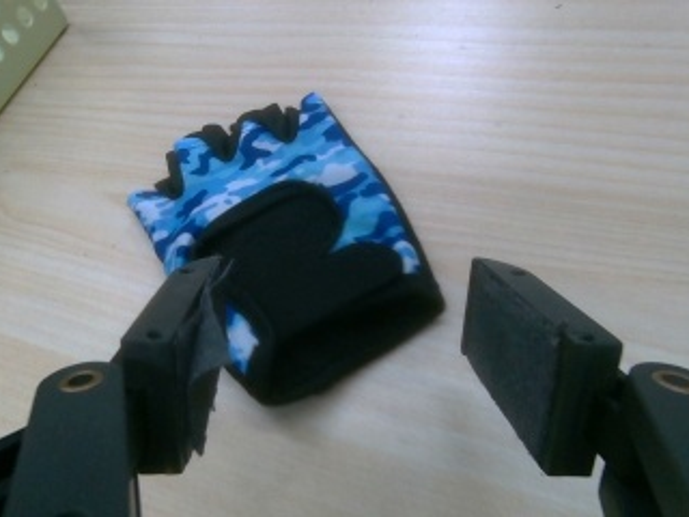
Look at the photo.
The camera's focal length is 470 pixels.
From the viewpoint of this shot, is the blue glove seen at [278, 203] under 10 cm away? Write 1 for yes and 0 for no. 0
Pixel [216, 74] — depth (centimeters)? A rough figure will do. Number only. 23
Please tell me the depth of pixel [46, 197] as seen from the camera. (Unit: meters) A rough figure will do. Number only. 0.20
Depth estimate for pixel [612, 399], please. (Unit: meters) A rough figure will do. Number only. 0.07
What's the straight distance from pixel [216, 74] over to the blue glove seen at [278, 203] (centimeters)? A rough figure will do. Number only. 10
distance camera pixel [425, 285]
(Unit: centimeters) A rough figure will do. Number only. 15
